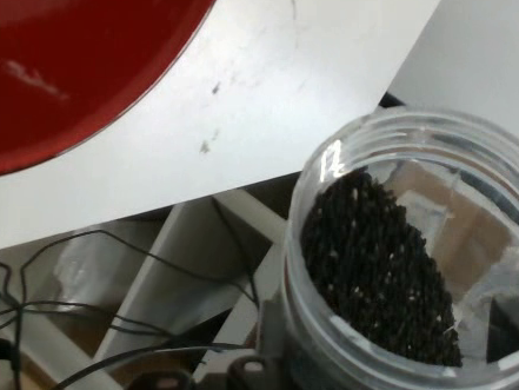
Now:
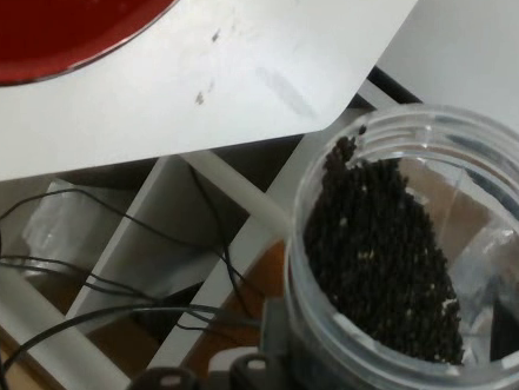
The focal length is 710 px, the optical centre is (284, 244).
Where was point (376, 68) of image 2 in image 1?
[387, 95]
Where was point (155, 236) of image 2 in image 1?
[182, 268]
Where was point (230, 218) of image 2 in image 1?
[254, 248]
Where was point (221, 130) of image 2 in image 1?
[230, 174]
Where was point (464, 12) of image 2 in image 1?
[473, 34]
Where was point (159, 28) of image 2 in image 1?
[158, 87]
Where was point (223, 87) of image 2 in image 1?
[228, 134]
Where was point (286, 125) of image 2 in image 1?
[297, 162]
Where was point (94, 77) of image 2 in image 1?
[97, 138]
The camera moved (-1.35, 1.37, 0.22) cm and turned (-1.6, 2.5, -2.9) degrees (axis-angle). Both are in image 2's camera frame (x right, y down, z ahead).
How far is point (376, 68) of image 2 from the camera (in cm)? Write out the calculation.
Match in image 1: (387, 95)
Lens distortion: small
Corrected for the turn = (387, 95) rotated by (1.6, -2.5, 2.9) degrees = (364, 80)
Parallax in x = 364 - 376 = -12 px
Pixels from centre = 364 - 284 = 80 px
Depth = (focal length × move right - pixels from centre × move ahead) / parallax = (710 × (-1.35) - 80 × 0.22) / (-12) = (-958.5 - 17.6) / (-12) = -976.1 / (-12) = 81.3 cm
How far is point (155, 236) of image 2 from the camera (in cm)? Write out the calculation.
Match in image 1: (182, 268)
Lens distortion: small
Corrected for the turn = (182, 268) rotated by (1.6, -2.5, 2.9) degrees = (150, 242)
Parallax in y = 242 - 236 = 6 px, too small to triangulate
Depth ≈ 139.2 cm
